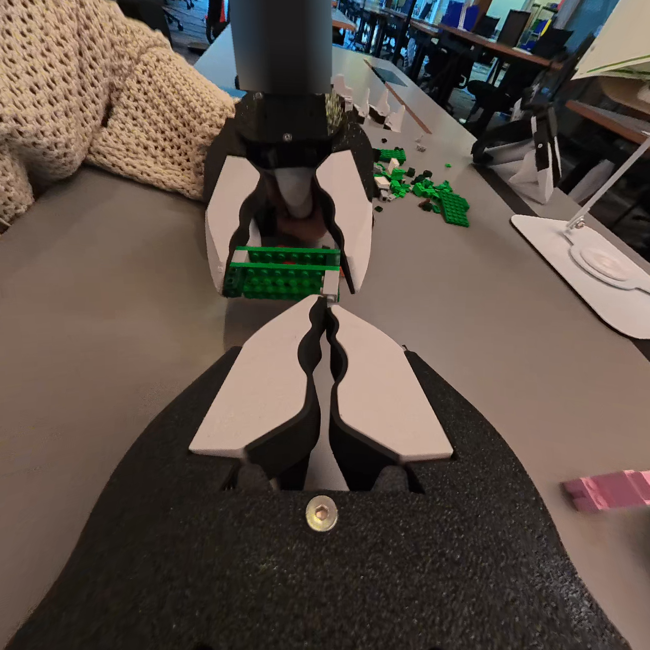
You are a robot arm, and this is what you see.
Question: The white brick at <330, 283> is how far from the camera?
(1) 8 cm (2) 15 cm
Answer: (2)

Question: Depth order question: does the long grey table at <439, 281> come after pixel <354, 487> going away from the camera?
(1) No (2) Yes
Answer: (2)

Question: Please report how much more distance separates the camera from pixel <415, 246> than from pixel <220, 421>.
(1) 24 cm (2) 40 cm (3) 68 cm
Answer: (1)

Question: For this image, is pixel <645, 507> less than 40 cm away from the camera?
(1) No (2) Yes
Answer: (2)

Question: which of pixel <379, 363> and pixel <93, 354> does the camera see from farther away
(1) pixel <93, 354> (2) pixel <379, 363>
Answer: (1)

